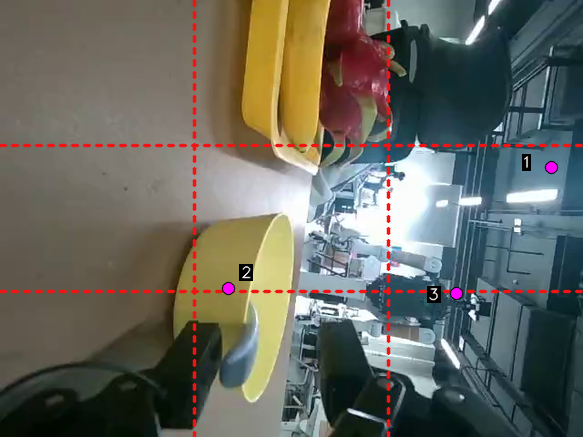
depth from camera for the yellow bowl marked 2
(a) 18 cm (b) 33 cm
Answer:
a
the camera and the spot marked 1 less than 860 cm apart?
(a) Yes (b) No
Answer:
a
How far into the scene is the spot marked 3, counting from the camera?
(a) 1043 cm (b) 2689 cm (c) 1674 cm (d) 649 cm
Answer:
d
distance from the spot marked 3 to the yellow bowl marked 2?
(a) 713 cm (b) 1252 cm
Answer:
a
